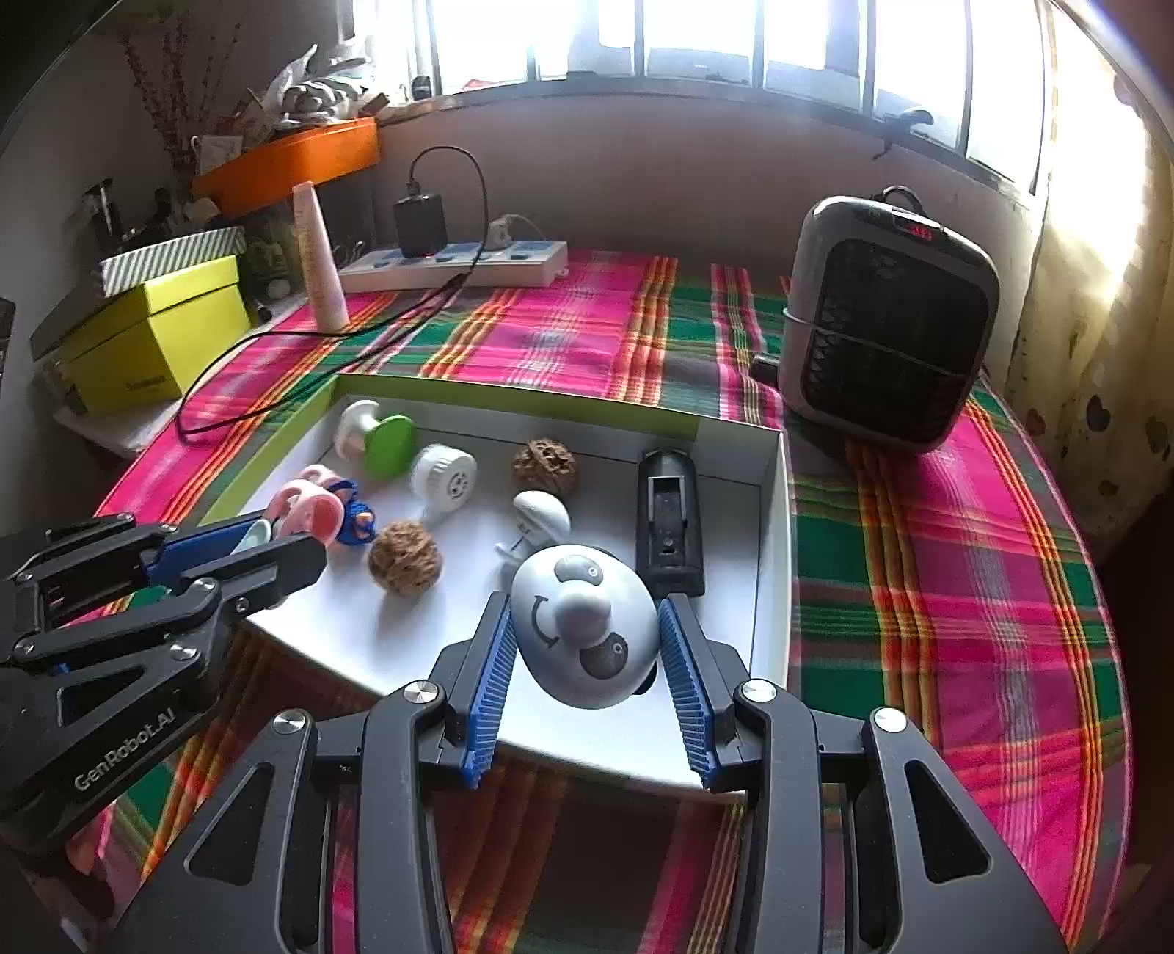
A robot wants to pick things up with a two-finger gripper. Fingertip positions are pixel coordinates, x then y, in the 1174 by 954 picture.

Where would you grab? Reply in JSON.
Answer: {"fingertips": [[403, 491], [500, 483]]}

